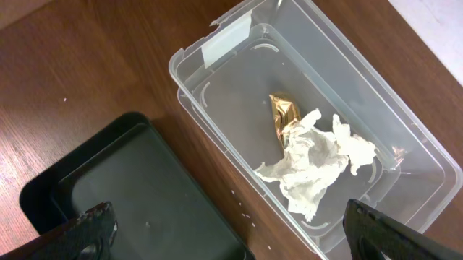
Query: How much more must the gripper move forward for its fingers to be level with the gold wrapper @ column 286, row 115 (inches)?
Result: approximately 9.4 in
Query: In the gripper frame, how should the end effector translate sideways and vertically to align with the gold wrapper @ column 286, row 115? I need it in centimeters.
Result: 7.7 cm right and 5.6 cm down
